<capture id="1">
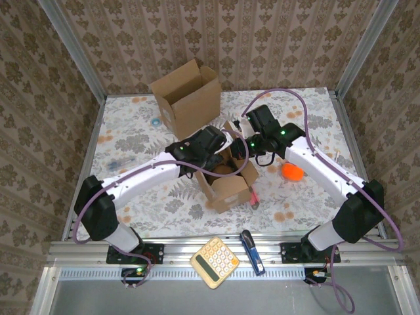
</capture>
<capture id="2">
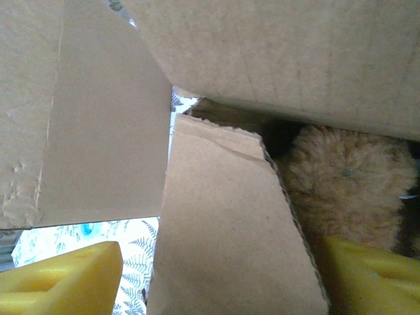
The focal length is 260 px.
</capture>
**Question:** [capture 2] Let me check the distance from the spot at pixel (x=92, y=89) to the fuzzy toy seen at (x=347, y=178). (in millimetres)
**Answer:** 248

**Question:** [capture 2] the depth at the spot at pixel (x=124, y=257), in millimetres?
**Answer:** 375

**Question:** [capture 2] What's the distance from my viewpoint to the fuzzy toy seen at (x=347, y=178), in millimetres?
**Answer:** 89

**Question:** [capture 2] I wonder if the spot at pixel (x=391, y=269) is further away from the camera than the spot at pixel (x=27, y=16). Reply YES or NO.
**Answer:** NO.

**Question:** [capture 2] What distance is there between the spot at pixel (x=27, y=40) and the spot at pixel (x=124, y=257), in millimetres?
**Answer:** 296

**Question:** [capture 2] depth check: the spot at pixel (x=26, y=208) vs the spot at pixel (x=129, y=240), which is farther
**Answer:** spot at pixel (x=129, y=240)

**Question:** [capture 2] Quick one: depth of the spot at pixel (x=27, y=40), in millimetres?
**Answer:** 207

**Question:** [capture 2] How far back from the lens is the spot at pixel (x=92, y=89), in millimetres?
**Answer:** 254

